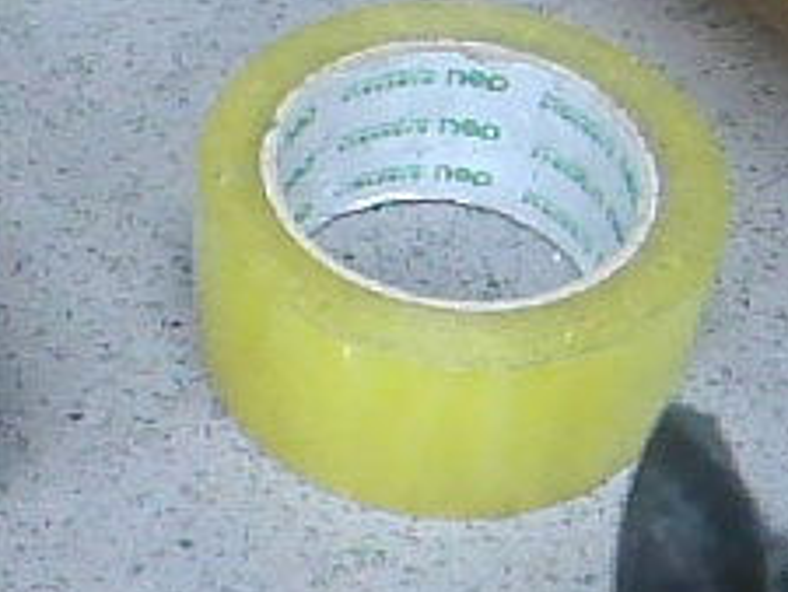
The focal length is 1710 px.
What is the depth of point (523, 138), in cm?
39.3
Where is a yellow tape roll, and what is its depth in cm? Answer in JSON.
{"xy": [425, 408], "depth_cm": 32.7}
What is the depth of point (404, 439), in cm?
33.5
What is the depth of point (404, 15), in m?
0.39
